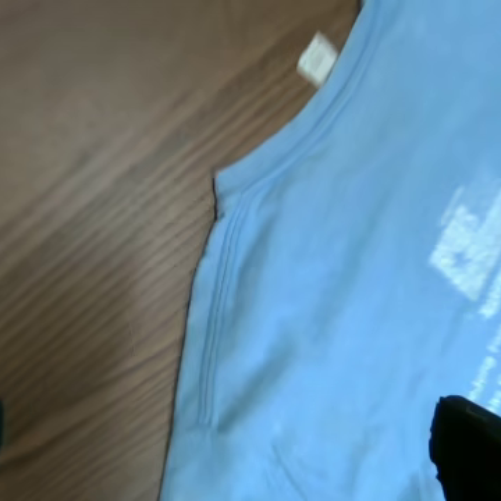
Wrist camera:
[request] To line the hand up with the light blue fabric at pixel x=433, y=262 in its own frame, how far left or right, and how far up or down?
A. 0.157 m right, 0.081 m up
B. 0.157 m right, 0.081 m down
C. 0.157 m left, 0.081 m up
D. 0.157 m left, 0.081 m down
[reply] B. 0.157 m right, 0.081 m down
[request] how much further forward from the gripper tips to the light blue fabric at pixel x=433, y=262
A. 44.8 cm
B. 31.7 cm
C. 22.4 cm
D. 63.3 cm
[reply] C. 22.4 cm
